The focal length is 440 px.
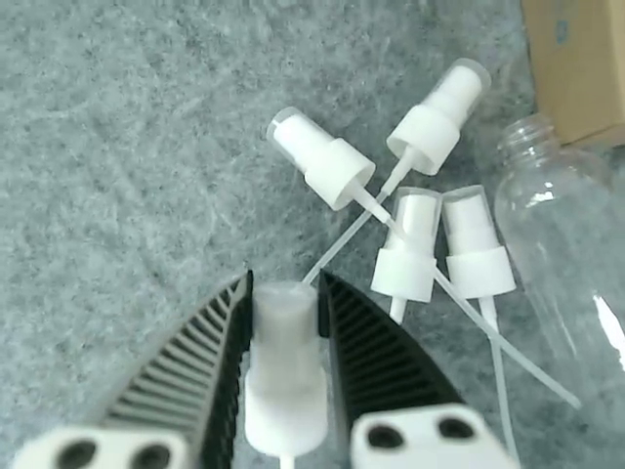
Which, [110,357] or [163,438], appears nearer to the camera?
[163,438]

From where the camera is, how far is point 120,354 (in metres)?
0.179

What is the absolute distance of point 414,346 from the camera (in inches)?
3.98

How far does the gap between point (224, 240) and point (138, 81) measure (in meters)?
0.074

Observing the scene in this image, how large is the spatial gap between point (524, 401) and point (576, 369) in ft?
0.074

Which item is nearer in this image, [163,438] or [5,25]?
[163,438]

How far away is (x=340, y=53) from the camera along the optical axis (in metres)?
0.174

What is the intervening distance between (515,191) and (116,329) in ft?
0.544

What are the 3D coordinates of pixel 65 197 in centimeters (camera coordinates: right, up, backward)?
(-10.1, 1.7, -18.1)

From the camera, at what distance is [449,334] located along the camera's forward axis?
17.0 centimetres

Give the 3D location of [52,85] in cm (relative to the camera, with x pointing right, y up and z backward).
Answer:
(-10.7, 6.4, -18.2)

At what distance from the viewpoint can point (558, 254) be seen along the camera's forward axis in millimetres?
167

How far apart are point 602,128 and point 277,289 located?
112mm

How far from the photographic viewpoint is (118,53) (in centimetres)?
18.0

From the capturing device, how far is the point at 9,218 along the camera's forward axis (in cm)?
18.3

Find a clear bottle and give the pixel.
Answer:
(566,253)

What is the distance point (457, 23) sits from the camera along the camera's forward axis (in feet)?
0.564
